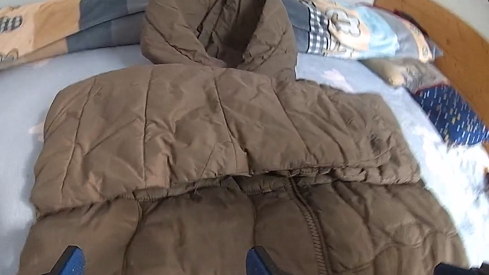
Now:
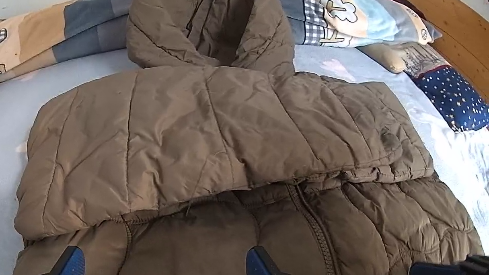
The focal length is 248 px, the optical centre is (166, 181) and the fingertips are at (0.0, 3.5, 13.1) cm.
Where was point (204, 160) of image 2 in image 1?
[212, 146]
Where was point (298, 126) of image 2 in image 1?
[295, 125]
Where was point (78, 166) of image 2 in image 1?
[97, 146]
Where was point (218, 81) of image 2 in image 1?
[225, 81]
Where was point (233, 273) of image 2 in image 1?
[232, 245]
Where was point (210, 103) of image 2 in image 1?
[219, 100]
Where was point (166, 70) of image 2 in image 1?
[179, 67]
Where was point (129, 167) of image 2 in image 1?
[146, 149]
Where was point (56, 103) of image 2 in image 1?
[74, 89]
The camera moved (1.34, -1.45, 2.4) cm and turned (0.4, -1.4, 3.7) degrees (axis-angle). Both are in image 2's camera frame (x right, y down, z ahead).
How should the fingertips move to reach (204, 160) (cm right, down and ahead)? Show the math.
Match in image 1: (212, 146)
Lens distortion: small
With the camera's turn undone = (212, 146) rotated by (-0.4, 1.4, -3.7) degrees = (216, 145)
Parallax in y = 145 - 160 = -15 px
Pixels from centre = 145 - 181 = -36 px
Depth = (focal length * move down - pixels from centre * move ahead) / parallax = (248 * (-1.45) - (-36) * 2.4) / (-15) = (-359.6 - (-86.4)) / (-15) = -273.2 / (-15) = 18.2 cm
Right of the camera = (x - centre x) * depth / focal length = (204 - 166) * 18.2 / 248 = 2.8 cm
Down from the camera = (y - centre y) * depth / focal length = (160 - 181) * 18.2 / 248 = -1.5 cm
Offset = (right, down, depth) - fingertips = (2.8, -1.5, 18.2) - (0.0, 3.5, 13.1) = (2.8, -5.0, 5.1) cm
Is that point where the fingertips would close? no
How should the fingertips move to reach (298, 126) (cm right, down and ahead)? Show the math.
Match in image 1: (295, 125)
Lens distortion: too large to triangulate
Depth by eye: about 18.6 cm
Right of the camera: about 11.2 cm
Down from the camera: about -4.8 cm
Offset = (right, down, depth) - fingertips = (11.2, -4.8, 18.6) - (0.0, 3.5, 13.1) = (11.2, -8.3, 5.5) cm
Is that point where the fingertips would close? no
